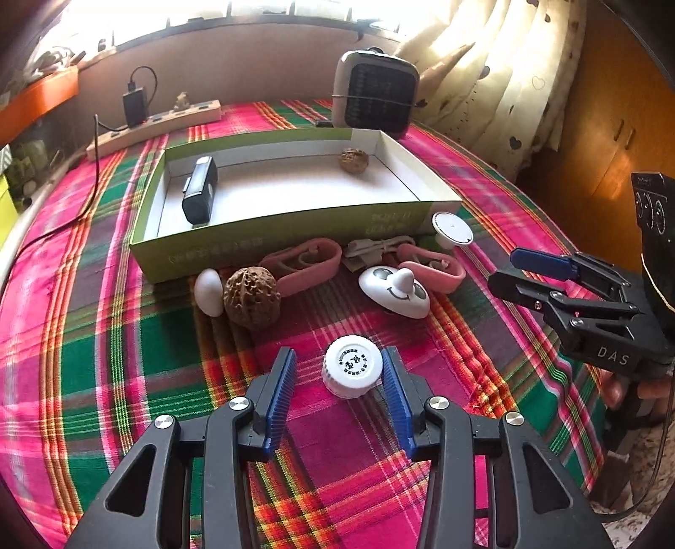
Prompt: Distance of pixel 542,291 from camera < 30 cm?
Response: yes

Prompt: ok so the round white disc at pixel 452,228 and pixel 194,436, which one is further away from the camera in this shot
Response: the round white disc at pixel 452,228

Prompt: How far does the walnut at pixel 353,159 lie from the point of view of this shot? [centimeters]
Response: 23.4 cm

